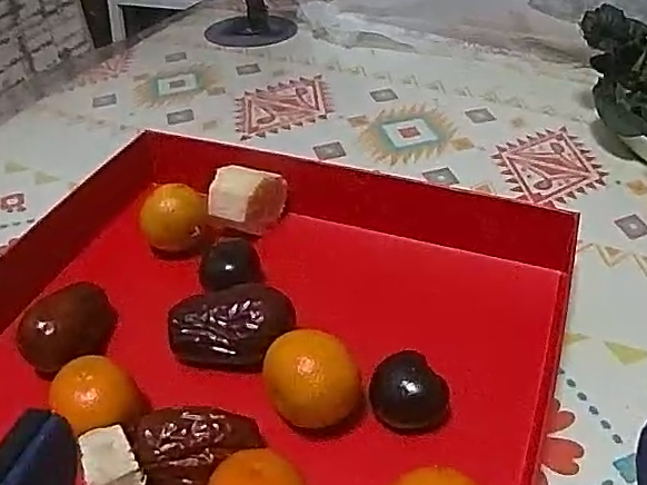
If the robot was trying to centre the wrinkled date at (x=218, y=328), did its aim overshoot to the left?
no
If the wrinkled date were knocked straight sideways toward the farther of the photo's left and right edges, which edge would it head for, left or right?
right
